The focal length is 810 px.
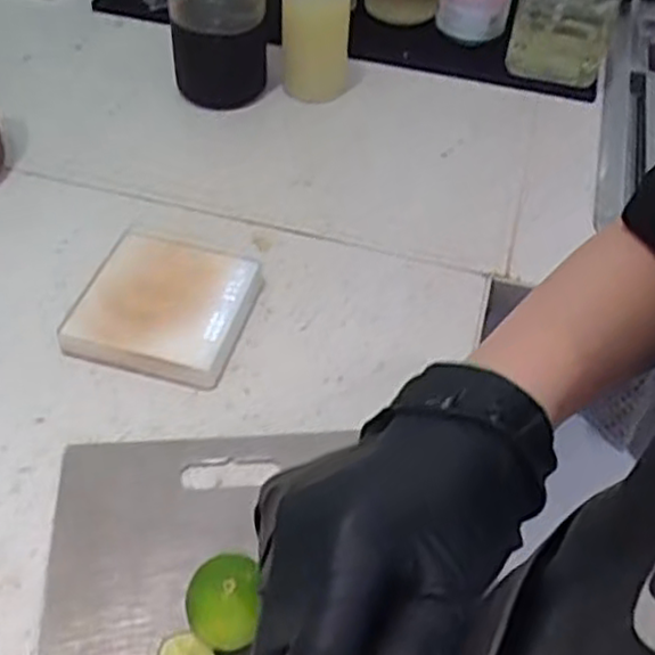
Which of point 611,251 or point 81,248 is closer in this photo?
point 611,251

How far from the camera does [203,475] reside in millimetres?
551

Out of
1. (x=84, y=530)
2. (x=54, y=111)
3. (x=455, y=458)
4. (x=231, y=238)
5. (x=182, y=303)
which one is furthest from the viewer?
(x=54, y=111)

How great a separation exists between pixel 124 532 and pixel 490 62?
636 millimetres

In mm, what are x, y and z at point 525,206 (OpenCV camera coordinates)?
(180, -110, 737)

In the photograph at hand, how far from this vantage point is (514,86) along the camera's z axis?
0.880 metres

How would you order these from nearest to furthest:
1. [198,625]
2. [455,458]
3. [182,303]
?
[455,458], [198,625], [182,303]

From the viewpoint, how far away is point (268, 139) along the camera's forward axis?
78.0cm

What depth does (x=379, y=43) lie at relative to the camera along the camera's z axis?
2.950ft

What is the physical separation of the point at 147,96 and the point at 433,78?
31.6 centimetres

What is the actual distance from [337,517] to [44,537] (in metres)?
0.344

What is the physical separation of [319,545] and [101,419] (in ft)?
1.241

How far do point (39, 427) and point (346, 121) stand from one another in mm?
436

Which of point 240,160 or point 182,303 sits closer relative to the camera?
point 182,303

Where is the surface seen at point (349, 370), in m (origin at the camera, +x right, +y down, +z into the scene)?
(0.016, 0.033, 0.620)

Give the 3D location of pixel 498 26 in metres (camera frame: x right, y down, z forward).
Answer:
(0.191, -0.337, 0.901)

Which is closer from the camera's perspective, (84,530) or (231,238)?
(84,530)

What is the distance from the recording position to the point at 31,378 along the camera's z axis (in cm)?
59.2

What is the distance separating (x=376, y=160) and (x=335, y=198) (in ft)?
0.203

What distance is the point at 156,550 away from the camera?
0.519m

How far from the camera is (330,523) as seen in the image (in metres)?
0.233

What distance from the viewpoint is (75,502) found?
53.0 centimetres

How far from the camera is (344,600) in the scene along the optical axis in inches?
8.61
